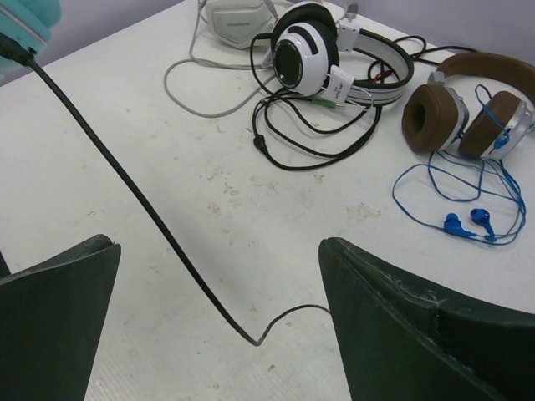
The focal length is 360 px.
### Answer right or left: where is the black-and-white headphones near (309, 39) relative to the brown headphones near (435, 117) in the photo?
Left.

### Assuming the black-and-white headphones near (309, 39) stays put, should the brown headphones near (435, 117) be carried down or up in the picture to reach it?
Up.

